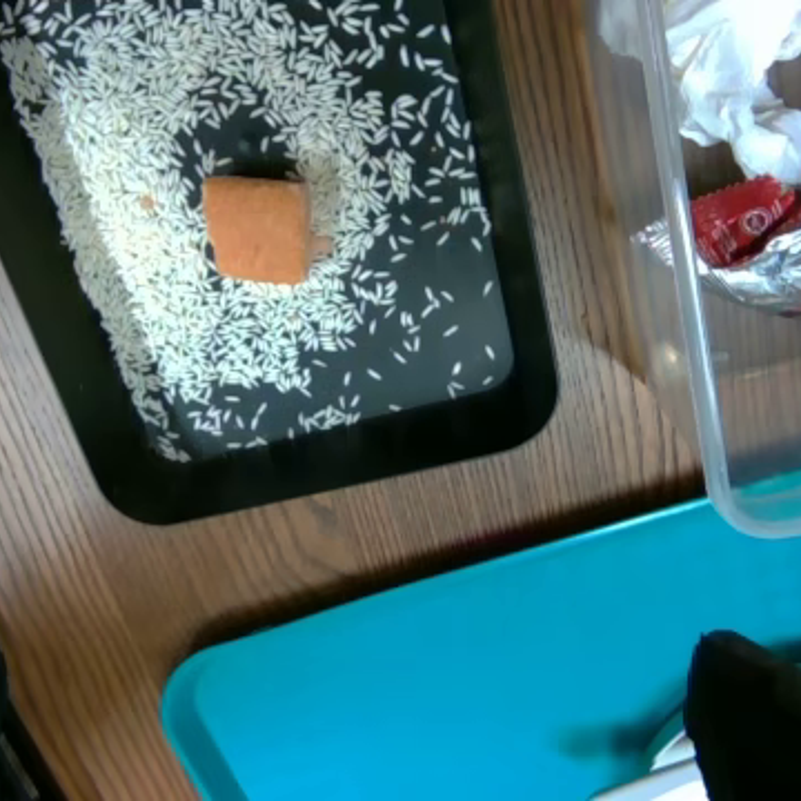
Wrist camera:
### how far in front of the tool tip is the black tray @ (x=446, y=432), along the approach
20 cm

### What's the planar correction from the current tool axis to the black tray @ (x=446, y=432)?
4 cm right / 7 cm down

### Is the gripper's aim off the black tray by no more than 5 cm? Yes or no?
No

